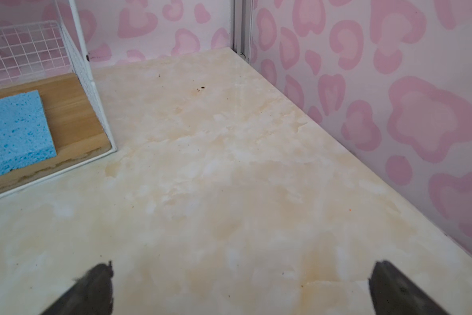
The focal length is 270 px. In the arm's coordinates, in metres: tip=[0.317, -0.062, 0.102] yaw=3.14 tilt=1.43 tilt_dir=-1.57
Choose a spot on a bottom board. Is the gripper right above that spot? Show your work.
Bottom board: at (78, 136)
Going straight down, the gripper lands: below the image
Error right in the image ≈ -0.169 m
Error up in the image ≈ 0.180 m
Image right, in the arm's axes = (cos(yaw), sin(yaw)) = (cos(3.14), sin(3.14)) = (-1.000, 0.002)
Image up, in the arm's axes = (-sin(yaw), cos(yaw)) = (-0.002, -1.000)
Move = error right · image right + error up · image up = -0.169 · (-1.000, 0.002) + 0.180 · (-0.002, -1.000) = (0.169, -0.180) m
Target = tip + move = (0.317, -0.062) + (0.169, -0.180) = (0.486, -0.242) m
Length of the move = √(0.169² + (-0.180)²) = 0.247 m
Lined up (within 0.02 m)? 0.247 ≥ 0.02, so no
